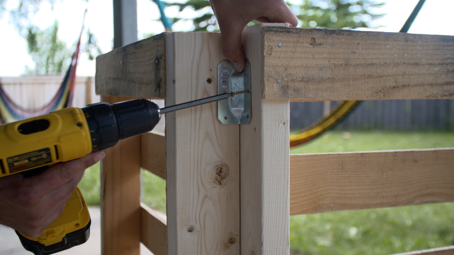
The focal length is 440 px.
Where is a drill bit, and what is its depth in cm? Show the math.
Pixel: (199, 102)
Edge pixels: (159, 111), (248, 90)
Span in the image = √((248 − 159)² + (111 − 90)²) = 91 px
Physical span ≈ 14.0 cm
Depth = focal length × physical span / span in the image = 440 × 14.0 / 91 = 67.7 cm
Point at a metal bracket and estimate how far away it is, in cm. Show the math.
Pixel: (233, 85)
Edge pixels: (231, 61), (235, 123)
Span in the image = √((235 − 231)² + (123 − 61)²) = 62 px
Physical span ≈ 9.9 cm
Depth = focal length × physical span / span in the image = 440 × 9.9 / 62 = 70.3 cm
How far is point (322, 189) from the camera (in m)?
0.957
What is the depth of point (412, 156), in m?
1.053
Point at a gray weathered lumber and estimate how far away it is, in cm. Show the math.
Pixel: (133, 69)
Edge pixels: (96, 83), (165, 58)
Span in the image = √((165 − 96)² + (83 − 58)²) = 73 px
Physical span ≈ 13.8 cm
Depth = focal length × physical span / span in the image = 440 × 13.8 / 73 = 83.2 cm
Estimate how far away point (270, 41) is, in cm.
63.3
